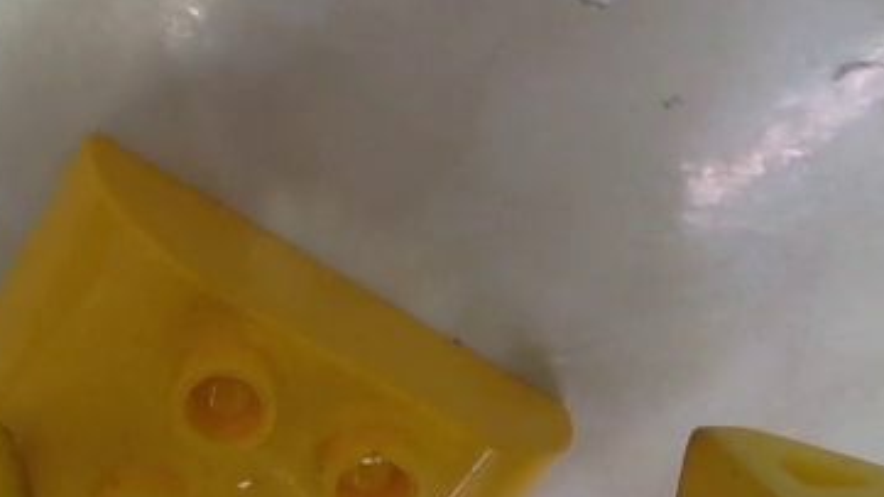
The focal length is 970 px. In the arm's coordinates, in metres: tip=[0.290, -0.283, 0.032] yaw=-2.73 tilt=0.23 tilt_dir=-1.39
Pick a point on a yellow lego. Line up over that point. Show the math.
Yellow lego: at (258, 444)
Spot straight below the gripper: (347, 472)
Offset right in the image ≈ -0.008 m
Offset up in the image ≈ 0.004 m
Image right, in the arm's axes = (cos(yaw), sin(yaw)) = (cos(-2.73), sin(-2.73)) = (-0.916, -0.400)
Image up, in the arm's axes = (-sin(yaw), cos(yaw)) = (0.400, -0.916)
Move = offset right × image right + offset up × image up = -0.008 × (-0.916, -0.400) + 0.004 × (0.400, -0.916) = (0.009, 0.000) m
New position = tip + move = (0.290, -0.283) + (0.009, 0.000) = (0.299, -0.283) m
Distance to move = √(0.009² + 0.000²) = 0.009 m
Lined up before the move (within 0.02 m)? 0.009 < 0.02, so yes
